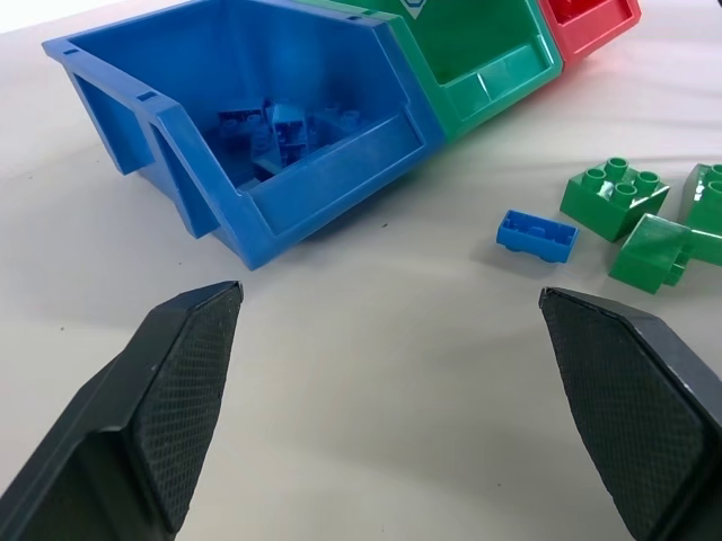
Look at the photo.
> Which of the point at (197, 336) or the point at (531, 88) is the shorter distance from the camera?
point at (197, 336)
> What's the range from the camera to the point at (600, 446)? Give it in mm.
77
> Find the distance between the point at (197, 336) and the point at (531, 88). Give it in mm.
279
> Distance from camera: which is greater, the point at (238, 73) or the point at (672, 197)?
point at (238, 73)
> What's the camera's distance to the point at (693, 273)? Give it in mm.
195
